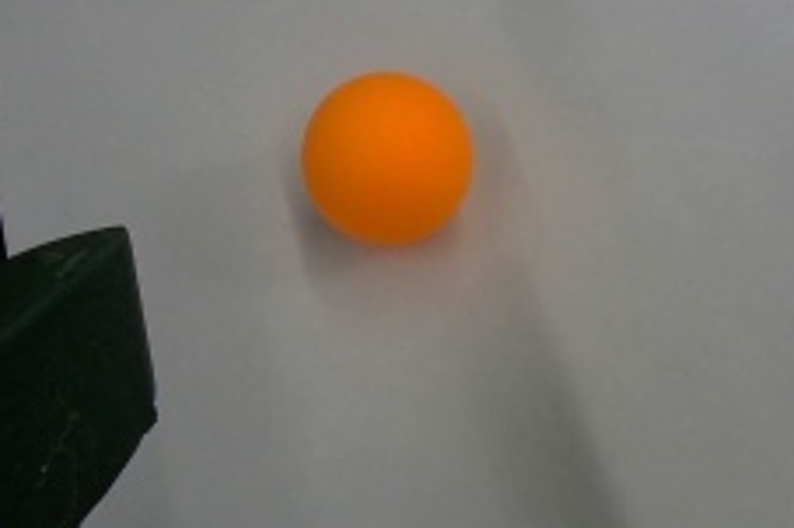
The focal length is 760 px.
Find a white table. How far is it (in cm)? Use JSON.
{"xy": [778, 110], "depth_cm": 21.1}
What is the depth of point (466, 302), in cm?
18.8
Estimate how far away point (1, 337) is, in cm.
6.3
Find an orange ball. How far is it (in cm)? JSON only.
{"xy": [386, 159], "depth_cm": 16.7}
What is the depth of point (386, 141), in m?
0.167
